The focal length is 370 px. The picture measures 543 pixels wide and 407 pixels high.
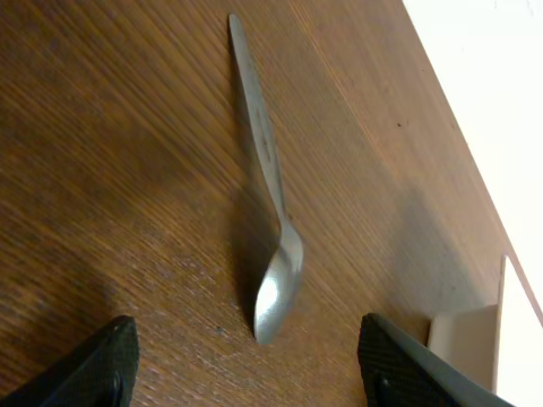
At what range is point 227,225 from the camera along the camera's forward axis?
0.136m

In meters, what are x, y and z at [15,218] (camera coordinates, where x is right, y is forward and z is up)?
(-0.063, 0.086, -0.004)

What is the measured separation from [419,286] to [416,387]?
198 millimetres

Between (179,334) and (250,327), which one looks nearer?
(179,334)

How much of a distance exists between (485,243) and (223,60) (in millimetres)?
340

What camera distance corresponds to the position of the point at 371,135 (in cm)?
22.7

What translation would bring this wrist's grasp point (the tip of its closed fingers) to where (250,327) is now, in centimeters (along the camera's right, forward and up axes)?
(-0.2, 4.3, -1.3)

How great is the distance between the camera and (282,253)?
0.144 meters

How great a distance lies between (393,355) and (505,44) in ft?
1.006

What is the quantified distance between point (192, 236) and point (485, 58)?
29.8cm

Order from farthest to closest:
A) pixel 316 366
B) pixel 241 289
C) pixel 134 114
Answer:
pixel 316 366
pixel 241 289
pixel 134 114

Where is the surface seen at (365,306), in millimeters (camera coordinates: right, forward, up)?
(50, 198, -55)

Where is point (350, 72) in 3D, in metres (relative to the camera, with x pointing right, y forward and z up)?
(0.045, 0.216, 0.076)

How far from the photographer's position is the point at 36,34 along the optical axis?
0.095 metres

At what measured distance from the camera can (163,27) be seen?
125mm

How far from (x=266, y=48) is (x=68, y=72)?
0.296 feet

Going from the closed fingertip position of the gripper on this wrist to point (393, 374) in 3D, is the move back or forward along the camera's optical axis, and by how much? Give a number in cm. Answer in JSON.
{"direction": "back", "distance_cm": 1.9}

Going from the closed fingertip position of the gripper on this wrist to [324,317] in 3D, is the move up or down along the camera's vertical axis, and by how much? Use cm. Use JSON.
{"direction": "down", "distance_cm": 1.9}

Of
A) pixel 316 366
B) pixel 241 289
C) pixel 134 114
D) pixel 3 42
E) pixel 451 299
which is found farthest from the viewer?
pixel 451 299

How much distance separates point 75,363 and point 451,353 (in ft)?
0.720

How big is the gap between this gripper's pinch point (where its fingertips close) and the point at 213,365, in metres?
0.039

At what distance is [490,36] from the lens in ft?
0.952

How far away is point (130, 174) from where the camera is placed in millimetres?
110

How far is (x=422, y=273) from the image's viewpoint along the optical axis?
10.09 inches

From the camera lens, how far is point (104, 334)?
0.078 m

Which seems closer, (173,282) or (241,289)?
(173,282)

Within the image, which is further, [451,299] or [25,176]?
[451,299]
